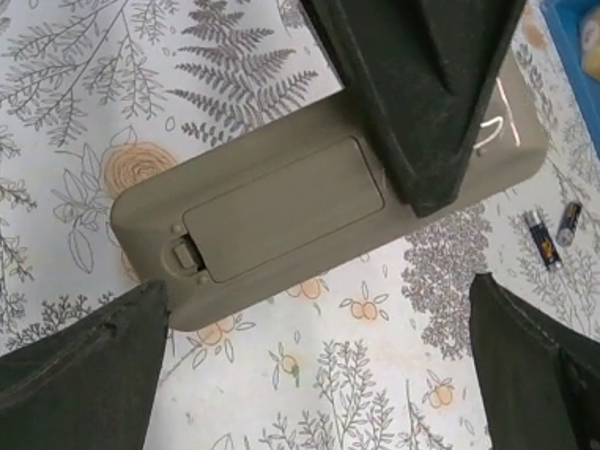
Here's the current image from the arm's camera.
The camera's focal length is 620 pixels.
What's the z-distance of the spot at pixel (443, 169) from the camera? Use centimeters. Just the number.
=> 17.3
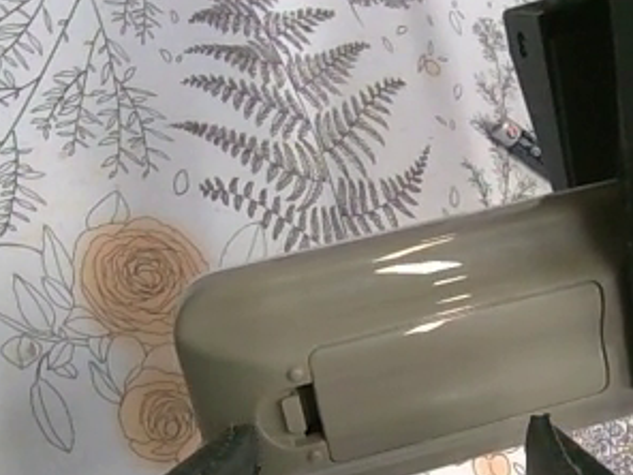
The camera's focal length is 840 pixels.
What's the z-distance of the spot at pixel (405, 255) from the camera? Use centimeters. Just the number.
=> 15.0
